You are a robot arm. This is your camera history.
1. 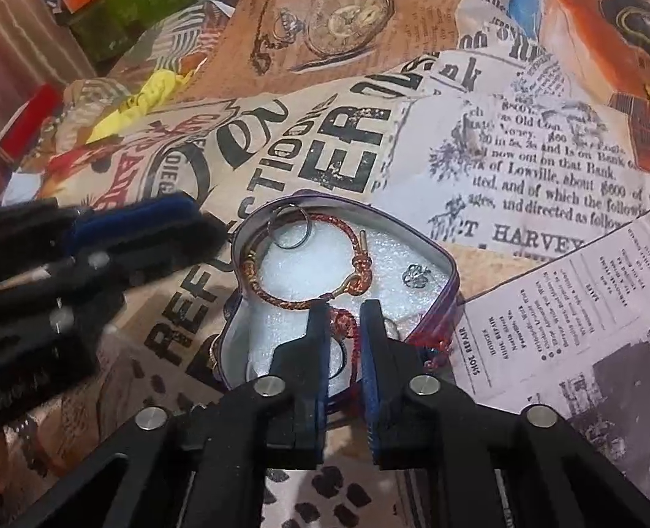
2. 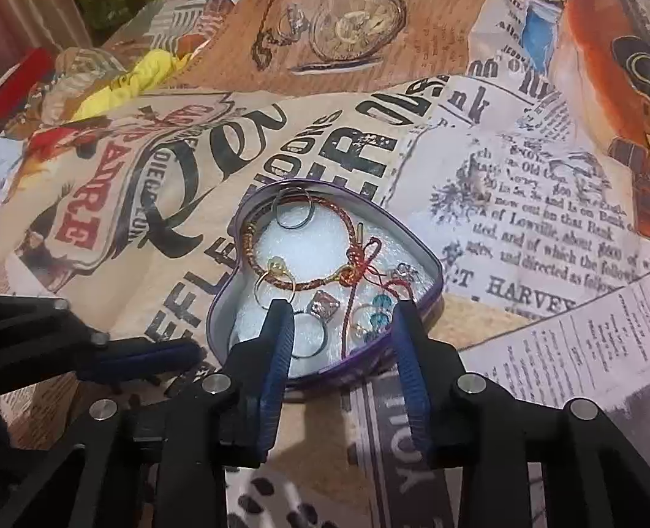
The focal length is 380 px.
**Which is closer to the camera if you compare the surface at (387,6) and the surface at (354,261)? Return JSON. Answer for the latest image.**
{"value": "surface at (354,261)"}

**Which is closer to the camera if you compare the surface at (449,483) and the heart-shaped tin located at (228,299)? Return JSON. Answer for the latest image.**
{"value": "surface at (449,483)"}

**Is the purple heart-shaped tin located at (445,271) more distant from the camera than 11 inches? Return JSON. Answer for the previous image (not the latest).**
{"value": false}

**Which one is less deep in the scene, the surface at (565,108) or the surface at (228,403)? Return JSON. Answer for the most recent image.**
{"value": "surface at (228,403)"}

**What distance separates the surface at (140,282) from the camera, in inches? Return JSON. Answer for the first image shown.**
{"value_in": 4.3}

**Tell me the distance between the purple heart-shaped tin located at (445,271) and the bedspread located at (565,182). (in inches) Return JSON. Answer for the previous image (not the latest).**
{"value_in": 3.8}

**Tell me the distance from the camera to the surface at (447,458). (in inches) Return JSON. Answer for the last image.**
{"value_in": 2.7}

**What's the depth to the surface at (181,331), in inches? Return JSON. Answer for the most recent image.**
{"value_in": 7.0}

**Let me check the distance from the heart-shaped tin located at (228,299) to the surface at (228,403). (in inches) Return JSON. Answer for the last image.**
{"value_in": 3.6}

